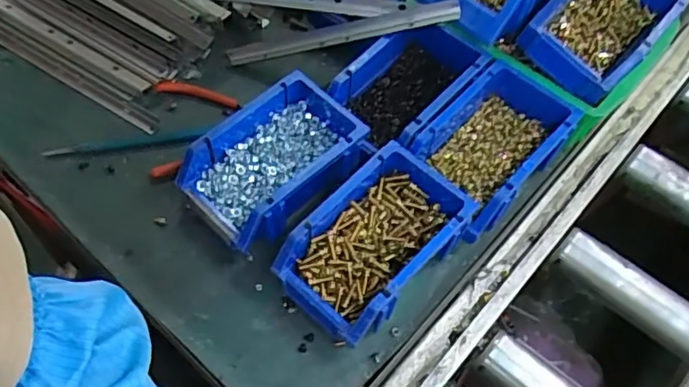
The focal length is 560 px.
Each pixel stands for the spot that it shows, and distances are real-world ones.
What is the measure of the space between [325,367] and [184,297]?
145 millimetres

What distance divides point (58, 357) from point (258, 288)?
0.797ft

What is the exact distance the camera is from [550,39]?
22.02 inches

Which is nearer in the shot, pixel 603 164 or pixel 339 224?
pixel 339 224

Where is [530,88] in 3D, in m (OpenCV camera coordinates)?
(0.182, -0.102, 0.567)

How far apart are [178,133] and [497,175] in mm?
327

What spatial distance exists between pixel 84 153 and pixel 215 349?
0.25 metres

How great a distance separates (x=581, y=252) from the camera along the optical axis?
591mm

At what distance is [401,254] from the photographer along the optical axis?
1.625 ft

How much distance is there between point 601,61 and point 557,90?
5.5 centimetres

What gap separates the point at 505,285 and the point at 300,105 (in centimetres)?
26.8

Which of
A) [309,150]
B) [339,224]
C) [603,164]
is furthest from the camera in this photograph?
[603,164]

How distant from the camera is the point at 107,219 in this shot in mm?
539

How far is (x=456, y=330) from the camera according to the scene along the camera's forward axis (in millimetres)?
524

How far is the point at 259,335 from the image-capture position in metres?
0.49

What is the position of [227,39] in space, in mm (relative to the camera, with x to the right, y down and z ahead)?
(-134, -174, 639)

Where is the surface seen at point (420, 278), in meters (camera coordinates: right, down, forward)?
(0.071, 0.082, 0.531)

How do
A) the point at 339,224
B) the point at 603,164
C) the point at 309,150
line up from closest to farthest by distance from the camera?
1. the point at 339,224
2. the point at 309,150
3. the point at 603,164

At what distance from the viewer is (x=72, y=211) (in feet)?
1.77

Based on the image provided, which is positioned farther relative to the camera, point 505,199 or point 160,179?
point 160,179

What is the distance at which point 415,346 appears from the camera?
0.51 metres

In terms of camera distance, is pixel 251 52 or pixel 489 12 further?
pixel 251 52

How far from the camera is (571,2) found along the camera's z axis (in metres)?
0.60
